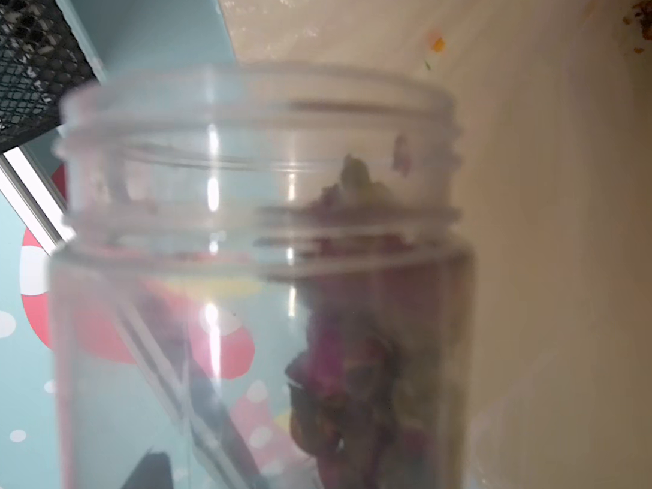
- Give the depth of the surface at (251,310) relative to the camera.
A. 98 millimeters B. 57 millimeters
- A. 98 millimeters
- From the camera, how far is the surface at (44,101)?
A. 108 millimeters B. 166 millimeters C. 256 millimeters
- B. 166 millimeters
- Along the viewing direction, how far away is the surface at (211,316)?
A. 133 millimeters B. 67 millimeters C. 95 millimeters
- C. 95 millimeters
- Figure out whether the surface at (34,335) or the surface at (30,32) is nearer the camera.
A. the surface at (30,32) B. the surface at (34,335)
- A. the surface at (30,32)
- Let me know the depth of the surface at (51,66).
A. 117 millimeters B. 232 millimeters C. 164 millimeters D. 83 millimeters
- C. 164 millimeters
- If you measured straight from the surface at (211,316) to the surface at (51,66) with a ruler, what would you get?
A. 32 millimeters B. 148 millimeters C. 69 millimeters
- B. 148 millimeters
